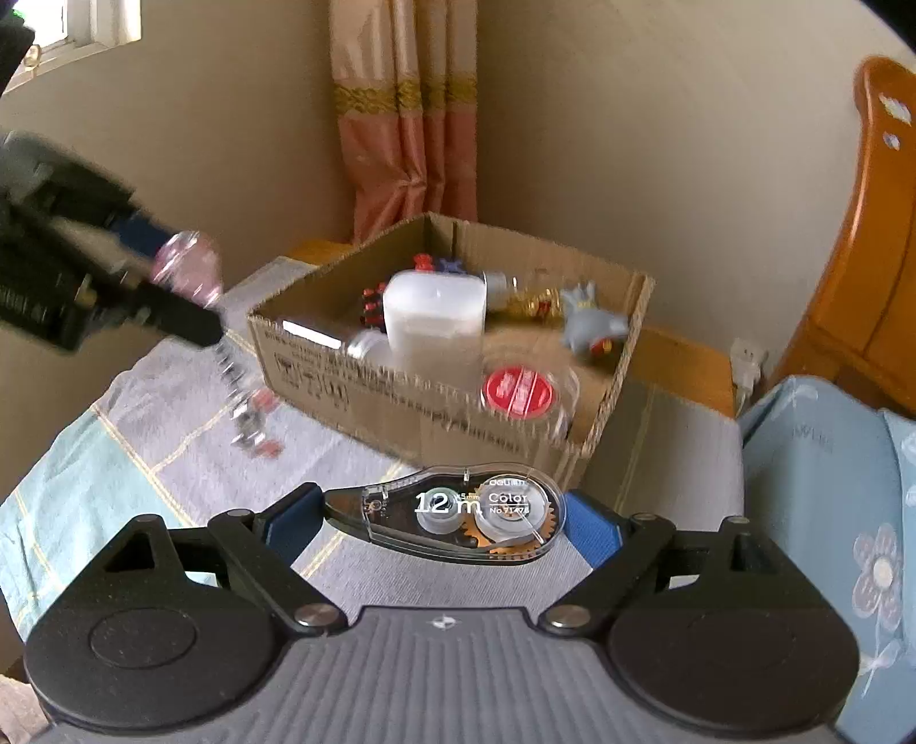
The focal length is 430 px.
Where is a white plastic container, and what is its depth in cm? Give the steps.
Pixel: (434, 313)
Edges: (386, 326), (482, 333)
Apparent span = √((482 − 386)² + (333 − 326)²) = 96 px
Real span ≈ 6.3 cm
Depth = focal length × real span / apparent span = 430 × 6.3 / 96 = 28.2 cm
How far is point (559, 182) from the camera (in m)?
0.823
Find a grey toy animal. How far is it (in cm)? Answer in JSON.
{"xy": [589, 332], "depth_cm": 32.6}
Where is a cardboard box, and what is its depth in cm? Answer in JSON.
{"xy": [408, 416], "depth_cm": 25.5}
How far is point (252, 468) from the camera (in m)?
0.284
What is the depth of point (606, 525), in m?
0.105
